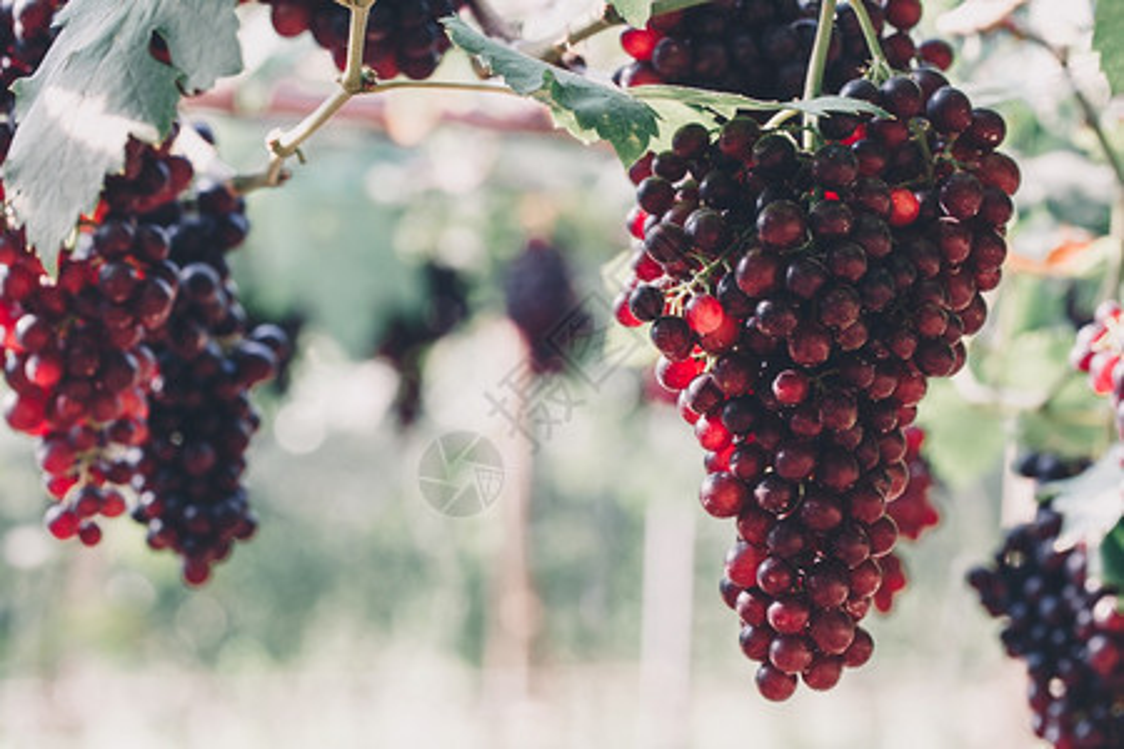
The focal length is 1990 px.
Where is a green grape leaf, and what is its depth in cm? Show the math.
Location: (745, 103)
Edge pixels: (633, 93), (885, 111)
Apparent span = √((885 − 633)² + (111 − 93)²) = 253 px
Physical span ≈ 9.7 cm
Depth = focal length × physical span ÷ apparent span = 1990 × 9.7 ÷ 253 = 76.3 cm
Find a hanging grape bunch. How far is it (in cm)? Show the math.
Location: (423, 335)
Edge pixels: (395, 418), (450, 268)
Apparent span = √((450 − 395)² + (418 − 268)²) = 160 px
Physical span ≈ 18.8 cm
Depth = focal length × physical span ÷ apparent span = 1990 × 18.8 ÷ 160 = 233.8 cm
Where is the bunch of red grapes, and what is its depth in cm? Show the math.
Location: (818, 338)
Edge pixels: (768, 697), (857, 78)
Apparent span = √((857 − 768)² + (697 − 78)²) = 625 px
Physical span ≈ 23.4 cm
Depth = focal length × physical span ÷ apparent span = 1990 × 23.4 ÷ 625 = 74.5 cm
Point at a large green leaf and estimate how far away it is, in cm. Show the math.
Location: (565, 96)
Edge pixels: (443, 21), (648, 141)
Apparent span = √((648 − 443)² + (141 − 21)²) = 238 px
Physical span ≈ 9.1 cm
Depth = focal length × physical span ÷ apparent span = 1990 × 9.1 ÷ 238 = 76.1 cm
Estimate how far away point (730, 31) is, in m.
0.847
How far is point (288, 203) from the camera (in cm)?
215.1
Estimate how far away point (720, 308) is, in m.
0.746
